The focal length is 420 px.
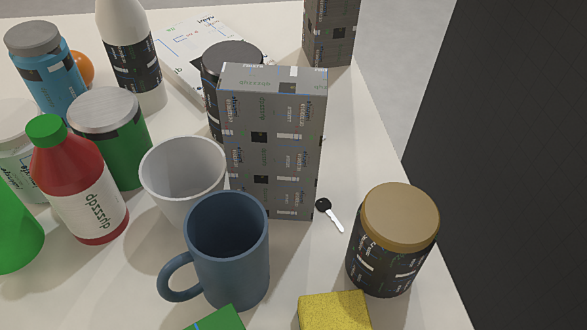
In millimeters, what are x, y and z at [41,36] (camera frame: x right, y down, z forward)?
(-295, -151, 489)

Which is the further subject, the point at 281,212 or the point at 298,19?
the point at 298,19

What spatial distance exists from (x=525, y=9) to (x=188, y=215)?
0.657m

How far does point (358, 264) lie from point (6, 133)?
14.83 inches

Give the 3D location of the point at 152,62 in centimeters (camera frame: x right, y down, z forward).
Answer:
(-18.7, -13.5, 55.1)

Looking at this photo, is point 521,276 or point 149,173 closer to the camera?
point 149,173

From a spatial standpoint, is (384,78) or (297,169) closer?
(297,169)

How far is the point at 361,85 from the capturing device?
0.656 metres

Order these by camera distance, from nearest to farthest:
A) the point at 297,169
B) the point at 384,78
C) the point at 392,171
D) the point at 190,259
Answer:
the point at 190,259 → the point at 297,169 → the point at 392,171 → the point at 384,78

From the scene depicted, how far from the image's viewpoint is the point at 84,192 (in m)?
0.399

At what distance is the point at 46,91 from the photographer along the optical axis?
20.50 inches

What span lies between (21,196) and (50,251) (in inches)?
3.03

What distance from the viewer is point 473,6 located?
83.4 centimetres

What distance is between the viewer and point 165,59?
650 mm

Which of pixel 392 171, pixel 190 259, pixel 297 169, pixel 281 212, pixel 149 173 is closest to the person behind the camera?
pixel 190 259

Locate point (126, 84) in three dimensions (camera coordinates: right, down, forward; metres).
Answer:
(-0.223, -0.107, 0.558)

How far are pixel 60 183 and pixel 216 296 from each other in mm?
176

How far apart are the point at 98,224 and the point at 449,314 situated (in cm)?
37.5

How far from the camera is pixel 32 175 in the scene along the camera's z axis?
384 millimetres

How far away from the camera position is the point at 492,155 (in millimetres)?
827

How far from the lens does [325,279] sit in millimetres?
446

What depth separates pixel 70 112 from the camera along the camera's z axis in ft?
1.443

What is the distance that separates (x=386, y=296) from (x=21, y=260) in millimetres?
381
